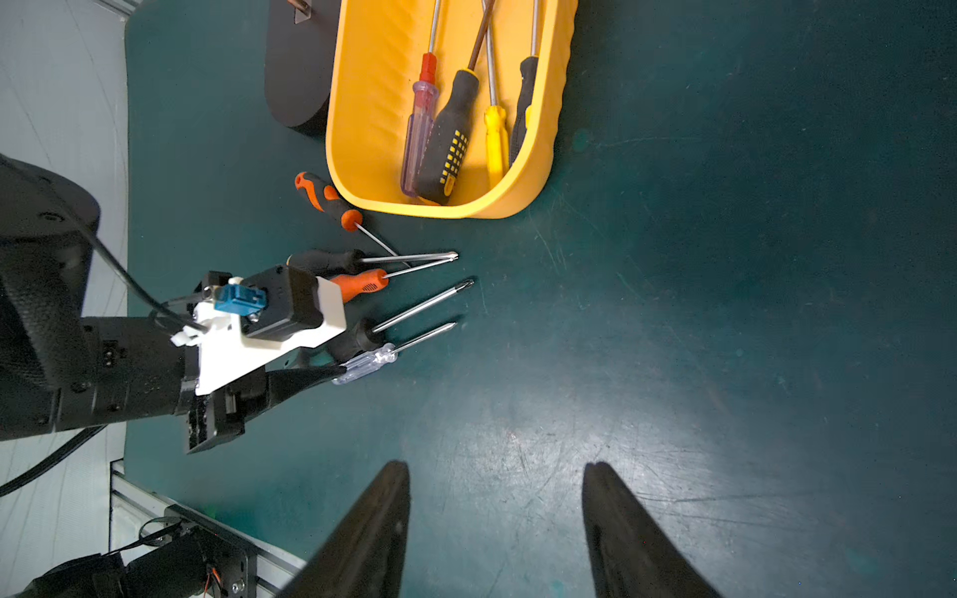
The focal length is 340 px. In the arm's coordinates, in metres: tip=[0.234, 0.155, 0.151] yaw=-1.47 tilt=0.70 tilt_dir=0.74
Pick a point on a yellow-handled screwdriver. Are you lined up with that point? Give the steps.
Yellow-handled screwdriver: pixel (496, 135)
Spot straight below the gripper: (582, 391)
Error right in the image ~ -0.052 m
Error up in the image ~ 0.168 m
Image right, in the arm's axes = (cos(yaw), sin(yaw)) = (cos(-1.47), sin(-1.47)) = (0.101, -0.995)
Image up, in the arm's axes = (-sin(yaw), cos(yaw)) = (0.995, 0.101)
Move = error right * image right + error up * image up = -0.052 * (0.101, -0.995) + 0.168 * (0.995, 0.101) = (0.162, 0.069) m
New position = tip + move = (0.234, 0.155) + (0.162, 0.069) = (0.396, 0.224) m
Length of the move = sqrt(0.162**2 + 0.069**2) = 0.176 m
Lined up (within 0.02 m)? 0.176 >= 0.02, so no
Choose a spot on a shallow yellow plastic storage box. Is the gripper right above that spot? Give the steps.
Shallow yellow plastic storage box: pixel (384, 28)
Spot straight below the gripper: (582, 391)
Error right in the image ~ -0.136 m
Error up in the image ~ 0.256 m
Image right, in the arm's axes = (cos(yaw), sin(yaw)) = (cos(-1.47), sin(-1.47)) = (0.101, -0.995)
Image up, in the arm's axes = (-sin(yaw), cos(yaw)) = (0.995, 0.101)
Move = error right * image right + error up * image up = -0.136 * (0.101, -0.995) + 0.256 * (0.995, 0.101) = (0.241, 0.161) m
New position = tip + move = (0.234, 0.155) + (0.241, 0.161) = (0.475, 0.316) m
Length of the move = sqrt(0.241**2 + 0.161**2) = 0.290 m
Lined up (within 0.02 m)? 0.290 >= 0.02, so no
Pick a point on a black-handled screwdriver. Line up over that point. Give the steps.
Black-handled screwdriver: pixel (446, 146)
Spot straight below the gripper: (582, 391)
Error right in the image ~ -0.091 m
Error up in the image ~ 0.167 m
Image right, in the arm's axes = (cos(yaw), sin(yaw)) = (cos(-1.47), sin(-1.47)) = (0.101, -0.995)
Image up, in the arm's axes = (-sin(yaw), cos(yaw)) = (0.995, 0.101)
Move = error right * image right + error up * image up = -0.091 * (0.101, -0.995) + 0.167 * (0.995, 0.101) = (0.157, 0.107) m
New position = tip + move = (0.234, 0.155) + (0.157, 0.107) = (0.391, 0.262) m
Length of the move = sqrt(0.157**2 + 0.107**2) = 0.190 m
Lined up before moving (within 0.02 m)? 0.190 >= 0.02, so no
